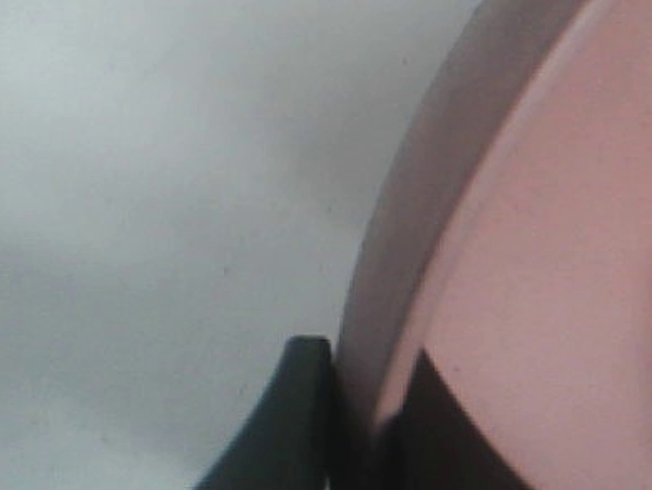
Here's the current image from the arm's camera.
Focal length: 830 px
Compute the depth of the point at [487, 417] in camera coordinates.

12.8 centimetres

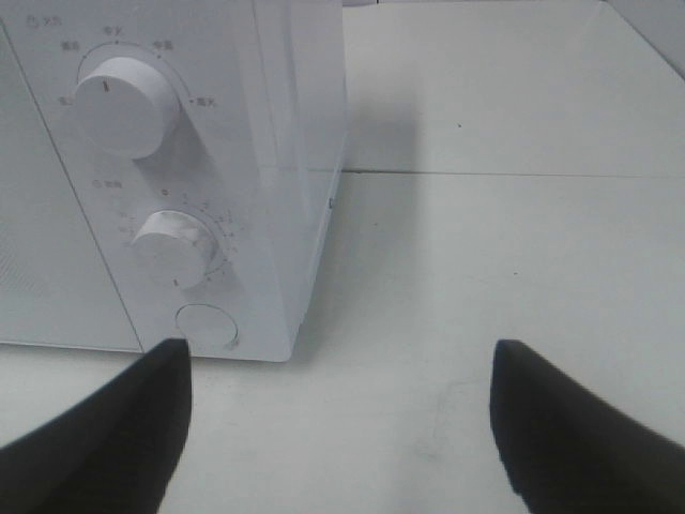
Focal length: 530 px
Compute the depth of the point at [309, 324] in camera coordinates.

36.8 centimetres

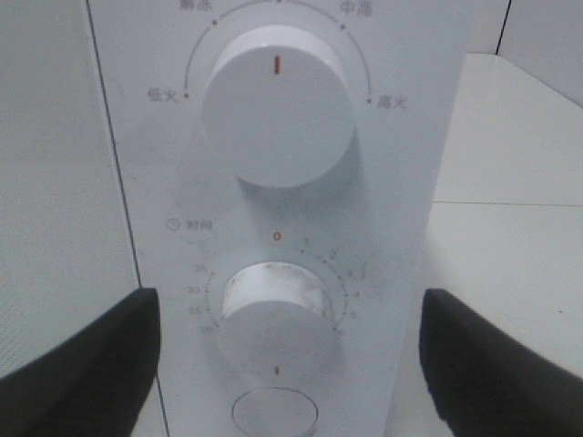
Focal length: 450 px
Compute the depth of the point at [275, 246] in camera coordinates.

14.7 centimetres

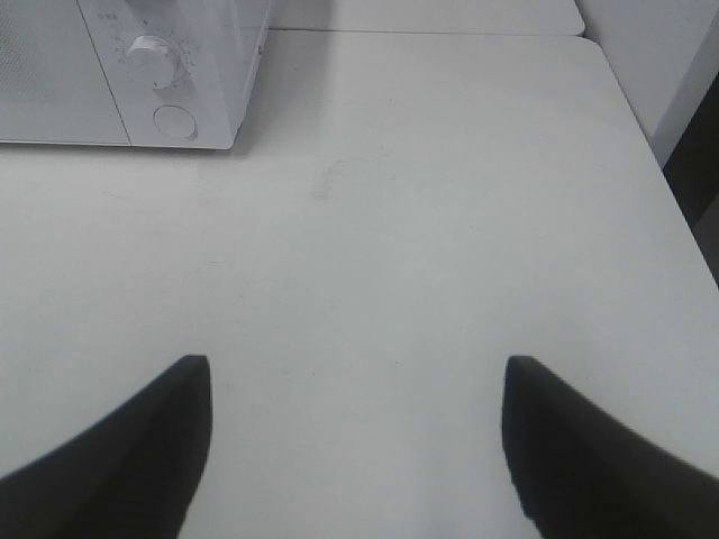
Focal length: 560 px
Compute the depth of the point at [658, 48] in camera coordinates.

56.0 centimetres

